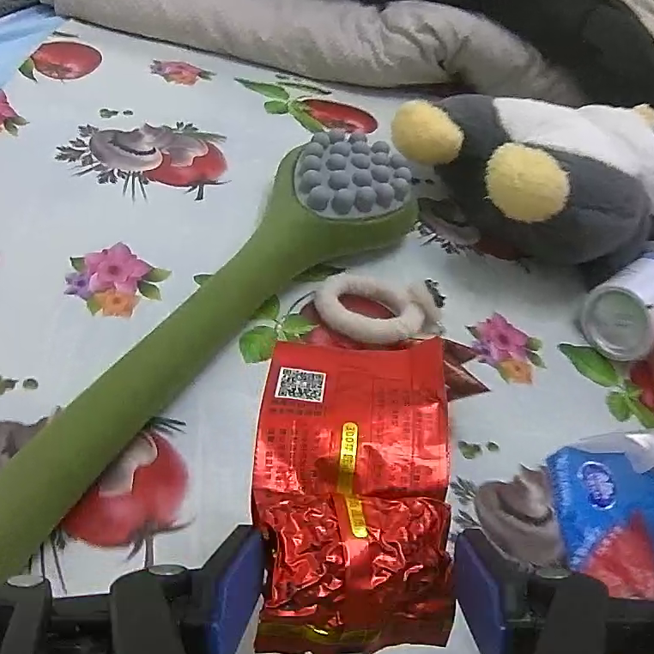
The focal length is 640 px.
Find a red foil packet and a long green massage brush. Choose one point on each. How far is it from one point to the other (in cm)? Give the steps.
Red foil packet: at (350, 463), depth ≈ 16.7 cm
Long green massage brush: at (341, 192), depth ≈ 39.0 cm
Difference across the image ≈ 14.5 cm
Depth difference = 39.0 − 16.7 = 22.3 cm
Straight-line distance = √(difference across the image² + depth difference²) = √(14.5² + 22.3²) = 26.6 cm
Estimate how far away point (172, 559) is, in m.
0.263
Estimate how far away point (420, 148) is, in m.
0.443
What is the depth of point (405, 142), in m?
0.447
